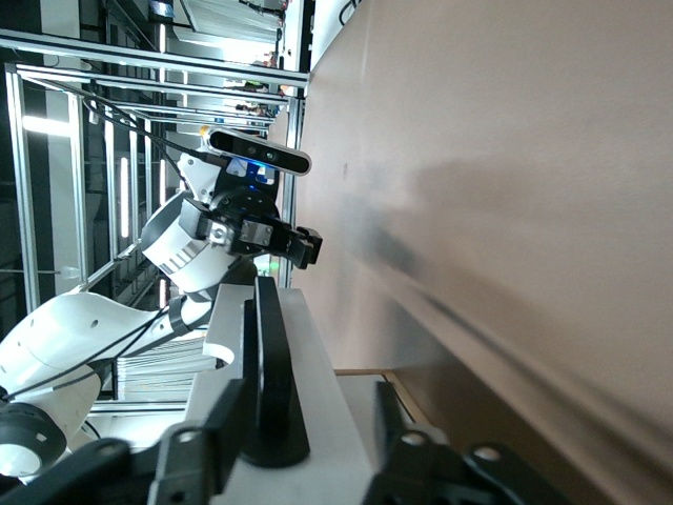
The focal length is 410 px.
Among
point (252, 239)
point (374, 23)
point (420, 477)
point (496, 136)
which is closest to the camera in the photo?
point (420, 477)

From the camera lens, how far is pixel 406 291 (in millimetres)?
425

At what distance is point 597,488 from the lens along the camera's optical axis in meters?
0.184

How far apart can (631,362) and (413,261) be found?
24.8cm

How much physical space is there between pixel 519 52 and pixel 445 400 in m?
0.259

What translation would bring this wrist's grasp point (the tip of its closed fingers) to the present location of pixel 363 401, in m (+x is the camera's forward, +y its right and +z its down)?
(0.213, 0.033, 0.077)

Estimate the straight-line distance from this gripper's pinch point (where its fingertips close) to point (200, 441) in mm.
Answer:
58

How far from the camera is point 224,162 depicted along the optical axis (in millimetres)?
365

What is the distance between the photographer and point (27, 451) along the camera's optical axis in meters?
0.497

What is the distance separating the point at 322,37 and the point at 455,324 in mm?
950

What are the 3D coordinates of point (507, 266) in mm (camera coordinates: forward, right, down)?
(258, 107, 8)

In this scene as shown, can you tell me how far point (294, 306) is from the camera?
0.283 metres

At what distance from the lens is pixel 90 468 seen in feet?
0.330

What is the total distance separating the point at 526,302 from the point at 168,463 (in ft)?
0.678

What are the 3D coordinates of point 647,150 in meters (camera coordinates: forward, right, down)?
(0.169, 0.129, -0.043)

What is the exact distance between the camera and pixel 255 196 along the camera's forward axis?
37.1 centimetres

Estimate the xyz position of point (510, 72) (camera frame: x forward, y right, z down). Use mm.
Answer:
(265, 112, -119)

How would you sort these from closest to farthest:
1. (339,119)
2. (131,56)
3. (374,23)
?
(374,23) → (339,119) → (131,56)

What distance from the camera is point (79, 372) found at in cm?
53.7

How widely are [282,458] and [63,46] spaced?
1.411 meters

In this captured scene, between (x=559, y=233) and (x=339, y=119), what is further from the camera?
(x=339, y=119)

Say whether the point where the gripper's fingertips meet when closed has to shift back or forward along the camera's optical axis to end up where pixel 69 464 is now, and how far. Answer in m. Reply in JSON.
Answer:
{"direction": "back", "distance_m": 0.061}

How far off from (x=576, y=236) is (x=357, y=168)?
0.473 m

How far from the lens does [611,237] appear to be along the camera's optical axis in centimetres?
18.3

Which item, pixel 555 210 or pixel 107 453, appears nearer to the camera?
pixel 107 453

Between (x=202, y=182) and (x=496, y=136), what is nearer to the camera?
(x=496, y=136)

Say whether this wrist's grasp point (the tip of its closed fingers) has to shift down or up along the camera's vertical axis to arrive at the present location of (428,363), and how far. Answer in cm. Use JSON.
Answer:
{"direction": "down", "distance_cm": 3.8}
